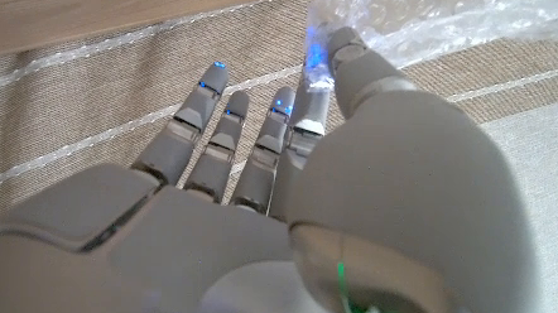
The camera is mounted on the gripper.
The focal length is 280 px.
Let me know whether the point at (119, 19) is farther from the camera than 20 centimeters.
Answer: Yep
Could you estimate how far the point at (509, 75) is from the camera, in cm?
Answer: Approx. 53.7 centimeters
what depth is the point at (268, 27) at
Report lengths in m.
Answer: Approx. 0.418 meters
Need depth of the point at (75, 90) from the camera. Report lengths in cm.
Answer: Approx. 36.5 centimeters
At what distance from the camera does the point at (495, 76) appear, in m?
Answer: Approx. 0.529 meters
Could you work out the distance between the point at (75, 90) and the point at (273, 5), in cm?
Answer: Approx. 30.1 centimeters
